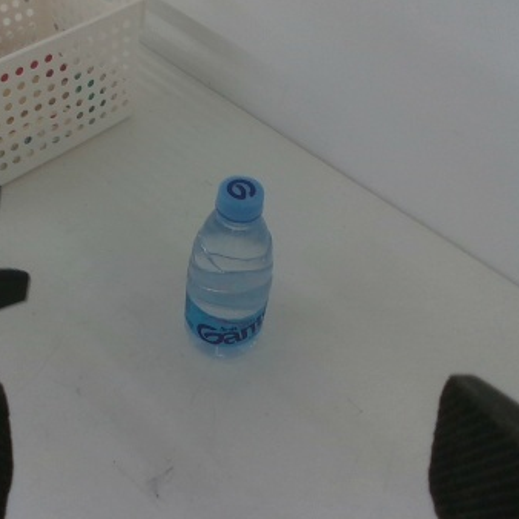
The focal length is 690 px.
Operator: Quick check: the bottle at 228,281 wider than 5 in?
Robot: no
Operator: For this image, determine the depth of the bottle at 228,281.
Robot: 19.4 in
